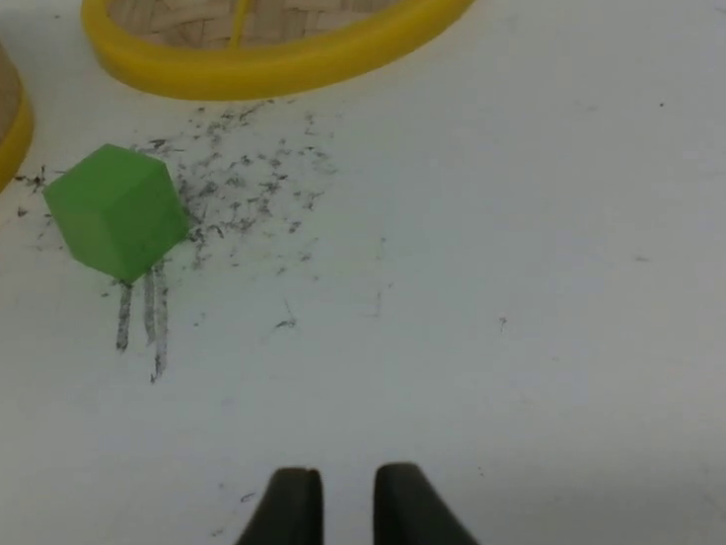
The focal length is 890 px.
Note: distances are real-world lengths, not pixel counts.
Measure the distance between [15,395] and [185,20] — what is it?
0.222 metres

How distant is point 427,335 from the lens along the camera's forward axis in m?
0.293

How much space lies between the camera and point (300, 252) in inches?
13.16

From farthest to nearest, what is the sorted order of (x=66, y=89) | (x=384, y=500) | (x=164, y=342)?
1. (x=66, y=89)
2. (x=164, y=342)
3. (x=384, y=500)

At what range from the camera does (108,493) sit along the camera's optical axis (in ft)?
0.866

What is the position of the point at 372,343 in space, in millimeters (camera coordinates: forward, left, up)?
(294, -3, -23)

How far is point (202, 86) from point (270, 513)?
350mm

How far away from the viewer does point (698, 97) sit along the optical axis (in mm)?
365

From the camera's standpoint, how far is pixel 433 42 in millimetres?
432

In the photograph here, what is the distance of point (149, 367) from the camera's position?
30.1 cm

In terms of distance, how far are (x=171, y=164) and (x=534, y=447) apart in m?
0.216

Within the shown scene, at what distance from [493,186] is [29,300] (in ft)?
0.601

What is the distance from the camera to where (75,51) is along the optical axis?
49.0cm

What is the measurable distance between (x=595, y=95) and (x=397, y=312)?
0.142 metres

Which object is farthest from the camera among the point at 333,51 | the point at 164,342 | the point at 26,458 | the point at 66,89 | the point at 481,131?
the point at 66,89

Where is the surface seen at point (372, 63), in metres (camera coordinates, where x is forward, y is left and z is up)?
(0.422, -0.004, 0.097)

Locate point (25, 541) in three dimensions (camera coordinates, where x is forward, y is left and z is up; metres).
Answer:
(0.255, 0.099, -0.079)

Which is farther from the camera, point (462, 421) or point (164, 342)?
point (164, 342)

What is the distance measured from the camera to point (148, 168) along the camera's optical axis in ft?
1.084

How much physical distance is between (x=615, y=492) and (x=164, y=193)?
19.3 cm

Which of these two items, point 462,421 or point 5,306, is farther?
point 5,306

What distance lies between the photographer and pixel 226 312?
31.6 centimetres

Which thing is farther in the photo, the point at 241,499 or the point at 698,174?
the point at 698,174
